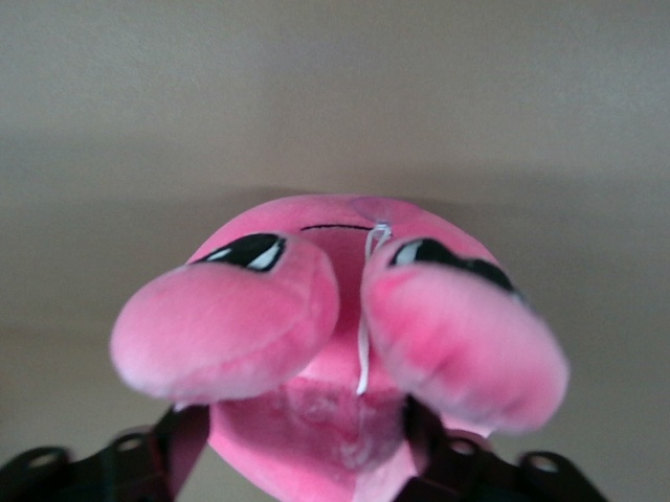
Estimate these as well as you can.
15 centimeters — is the spot at (321, 334) closer than that to the camera? (yes/no)
Yes
10 centimeters — is the spot at (599, 31) closer than that to the camera? (yes/no)
No
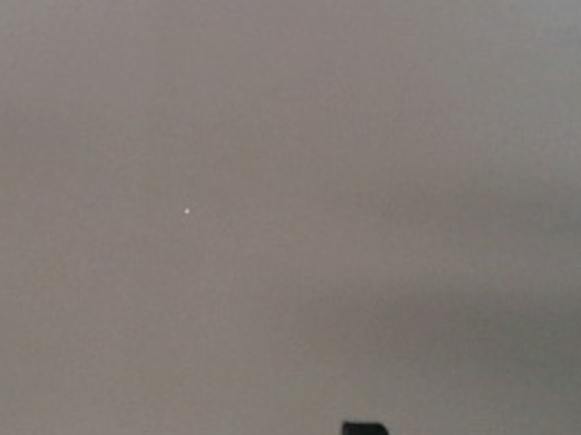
40 centimeters — is the spot at (82, 130) closer than that to the camera? (yes/no)
No
50 centimeters — is the spot at (402, 422) closer than that to the camera? (yes/no)
No
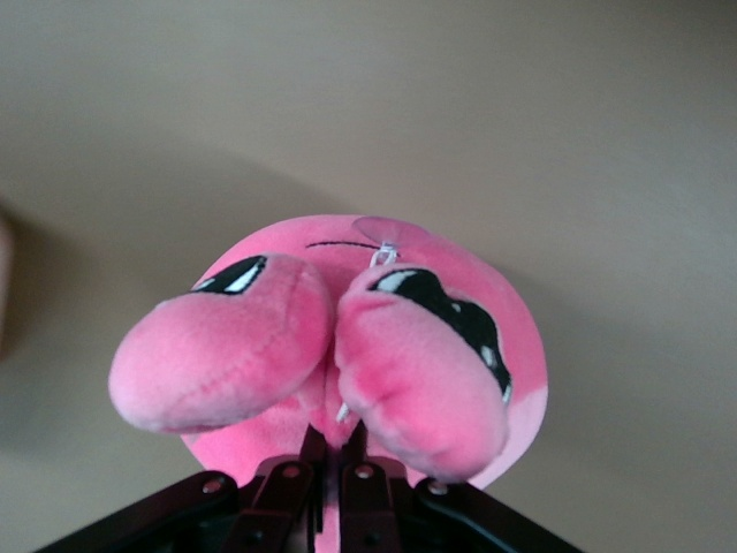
20 centimeters — is the spot at (678, 292) closer than that to the camera? (yes/no)
No
72 centimeters — is the spot at (116, 214) closer than that to the camera? (yes/no)
Yes
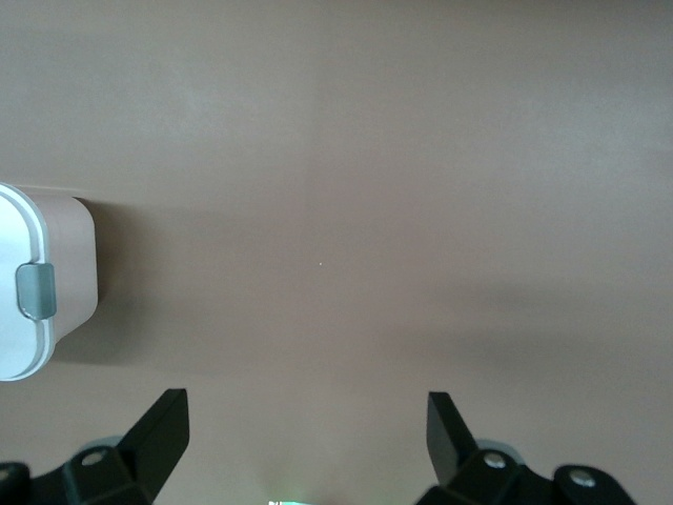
41 centimeters — is the spot at (588, 180) closer than that to the camera? (yes/no)
No
30 centimeters — is the spot at (371, 178) closer than that to the camera? (yes/no)
No
